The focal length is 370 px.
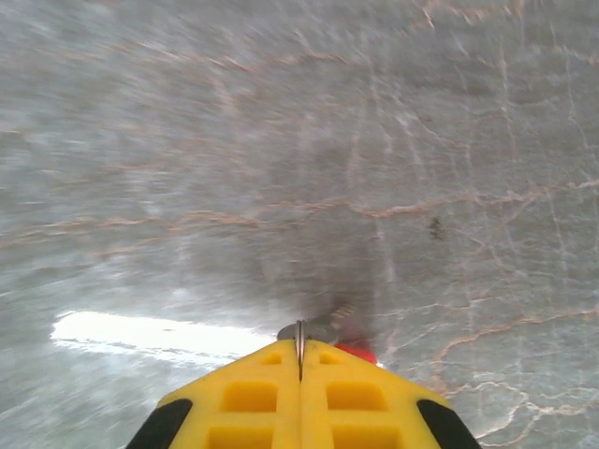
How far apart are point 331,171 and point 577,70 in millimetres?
93

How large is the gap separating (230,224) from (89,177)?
5.4 centimetres

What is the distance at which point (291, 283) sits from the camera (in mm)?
136

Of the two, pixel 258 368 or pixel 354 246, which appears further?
pixel 354 246

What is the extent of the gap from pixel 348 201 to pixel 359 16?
6.4 cm

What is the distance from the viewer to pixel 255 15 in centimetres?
12.5

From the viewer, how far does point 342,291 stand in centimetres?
13.6

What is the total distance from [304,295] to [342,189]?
0.04m

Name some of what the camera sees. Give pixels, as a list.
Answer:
- red-tagged key (356, 352)

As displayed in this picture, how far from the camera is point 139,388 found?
0.14 metres

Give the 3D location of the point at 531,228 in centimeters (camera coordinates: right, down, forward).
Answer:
(8.4, 0.3, 13.3)

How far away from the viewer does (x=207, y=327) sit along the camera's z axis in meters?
0.14

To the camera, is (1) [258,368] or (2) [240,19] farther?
(2) [240,19]

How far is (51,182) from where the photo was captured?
0.432ft

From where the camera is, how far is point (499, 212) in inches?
5.22

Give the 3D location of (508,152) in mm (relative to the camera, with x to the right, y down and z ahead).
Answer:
(74, -25, 130)

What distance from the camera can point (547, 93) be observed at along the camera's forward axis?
0.13 meters
